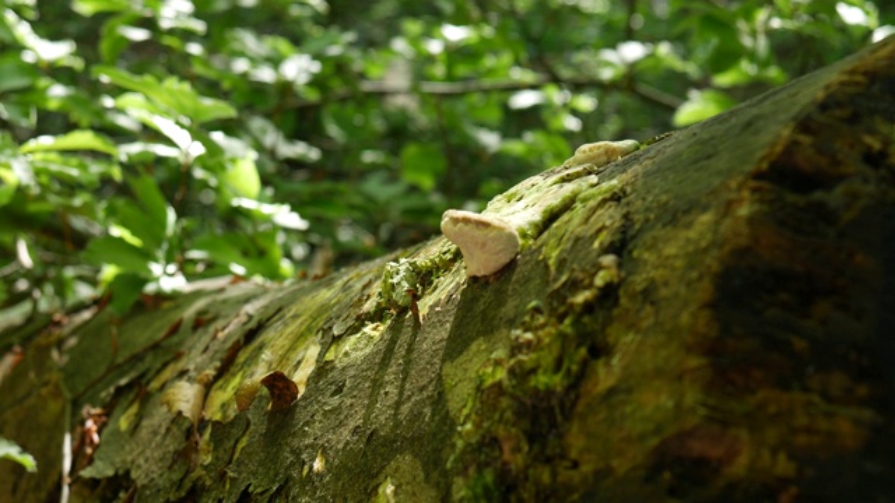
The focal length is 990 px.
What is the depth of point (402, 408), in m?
0.400
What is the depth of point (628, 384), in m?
0.344
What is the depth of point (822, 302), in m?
0.336
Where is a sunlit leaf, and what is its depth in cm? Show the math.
Location: (169, 95)
Edges: (94, 67), (234, 116)
Apparent span = √((234 − 94)² + (116 − 67)²) = 148 px
Physical span ≈ 9.9 cm
Depth = focal length × physical span / apparent span = 990 × 9.9 / 148 = 66.2 cm
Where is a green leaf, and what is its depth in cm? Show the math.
Location: (70, 143)
Edges: (20, 147), (112, 143)
Apparent span = √((112 − 20)² + (147 − 143)²) = 92 px
Physical span ≈ 6.6 cm
Depth = focal length × physical span / apparent span = 990 × 6.6 / 92 = 71.0 cm
